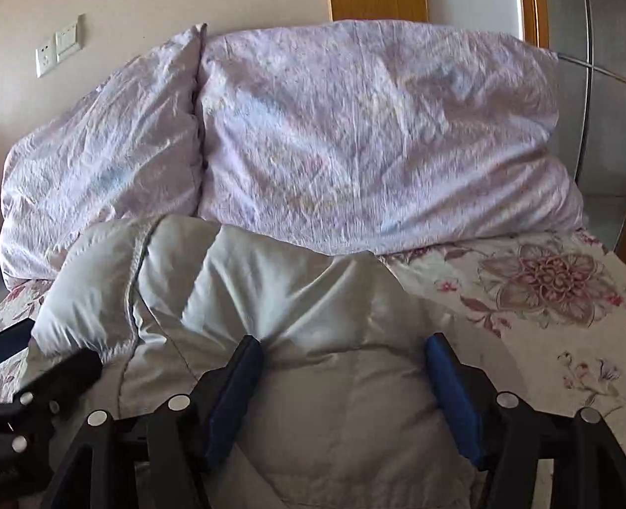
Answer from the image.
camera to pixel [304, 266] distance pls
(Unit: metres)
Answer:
0.119 metres
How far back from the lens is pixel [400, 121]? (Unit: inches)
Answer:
12.8 inches
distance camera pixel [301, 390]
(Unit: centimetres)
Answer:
10.1 centimetres
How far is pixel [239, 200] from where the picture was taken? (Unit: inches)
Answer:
15.7 inches
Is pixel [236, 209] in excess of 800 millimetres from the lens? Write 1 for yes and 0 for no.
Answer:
0
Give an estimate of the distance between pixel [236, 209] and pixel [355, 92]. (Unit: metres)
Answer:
0.215 metres
